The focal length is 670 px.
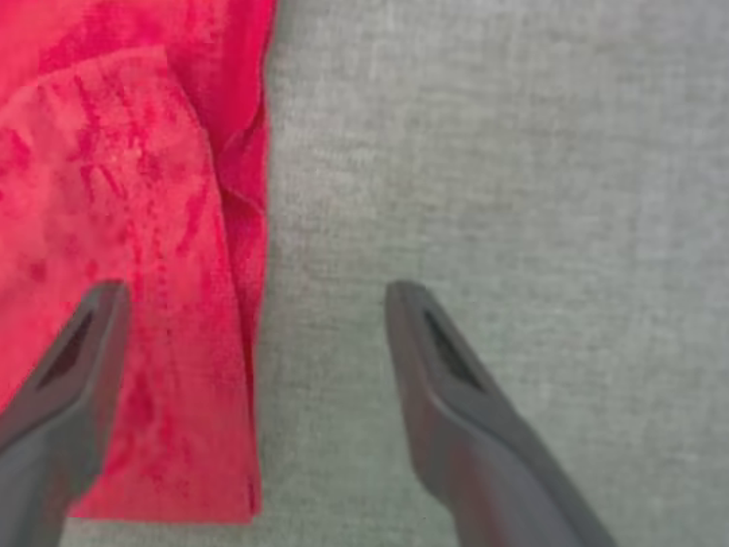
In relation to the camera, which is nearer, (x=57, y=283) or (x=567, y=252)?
(x=57, y=283)

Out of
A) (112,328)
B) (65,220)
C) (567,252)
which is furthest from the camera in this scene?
(567,252)

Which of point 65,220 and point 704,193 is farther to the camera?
point 704,193

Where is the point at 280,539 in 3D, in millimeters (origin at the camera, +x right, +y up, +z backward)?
(-17, -55, -136)

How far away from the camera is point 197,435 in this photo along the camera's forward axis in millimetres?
129

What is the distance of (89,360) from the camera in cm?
8.3

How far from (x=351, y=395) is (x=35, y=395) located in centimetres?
7.1

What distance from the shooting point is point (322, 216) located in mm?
134

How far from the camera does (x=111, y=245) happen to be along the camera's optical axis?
12.1 centimetres

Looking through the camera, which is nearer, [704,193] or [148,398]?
[148,398]

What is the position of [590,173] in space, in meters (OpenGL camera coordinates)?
(0.046, 0.021, -0.145)

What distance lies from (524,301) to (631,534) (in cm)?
5.5

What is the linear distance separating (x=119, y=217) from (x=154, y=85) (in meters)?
0.026

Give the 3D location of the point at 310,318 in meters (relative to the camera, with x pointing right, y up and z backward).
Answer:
(-0.011, -0.009, -0.134)

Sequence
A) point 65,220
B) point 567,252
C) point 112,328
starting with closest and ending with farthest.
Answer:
point 112,328 → point 65,220 → point 567,252

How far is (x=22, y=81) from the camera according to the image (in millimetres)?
118

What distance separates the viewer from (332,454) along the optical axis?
13.6 cm

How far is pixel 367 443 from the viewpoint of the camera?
0.138 m

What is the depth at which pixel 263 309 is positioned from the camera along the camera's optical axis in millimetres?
133

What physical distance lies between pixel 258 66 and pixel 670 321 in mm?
100

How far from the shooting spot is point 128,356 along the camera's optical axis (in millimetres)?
124

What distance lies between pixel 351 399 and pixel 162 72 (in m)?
0.074

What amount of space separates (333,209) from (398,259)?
17mm
